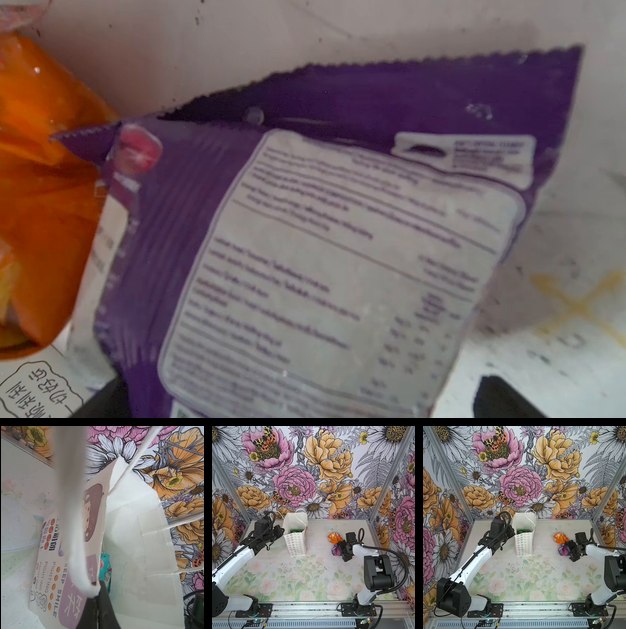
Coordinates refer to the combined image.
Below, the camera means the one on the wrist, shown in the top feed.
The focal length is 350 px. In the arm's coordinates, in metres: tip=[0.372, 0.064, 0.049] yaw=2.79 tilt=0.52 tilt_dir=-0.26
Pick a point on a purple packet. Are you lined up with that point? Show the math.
Purple packet: at (329, 245)
Where the gripper would land: (353, 303)
Error right in the picture ≈ 0.006 m (measured parallel to the ground, though from here the point appears left of the landing spot)
Error up in the picture ≈ 0.048 m
Picture right, in the arm's axes = (cos(yaw), sin(yaw)) = (cos(2.79), sin(2.79)) = (-0.939, 0.344)
Picture up, in the arm's axes = (-sin(yaw), cos(yaw)) = (-0.344, -0.939)
Move = error right × picture right + error up × picture up = 0.006 × (-0.939, 0.344) + 0.048 × (-0.344, -0.939) = (-0.022, -0.043) m
Target = tip + move = (0.372, 0.064) + (-0.022, -0.043) = (0.350, 0.021) m
Length of the move = √((-0.022)² + (-0.043)²) = 0.048 m
Lined up (within 0.02 m)? 0.048 ≥ 0.02, so no
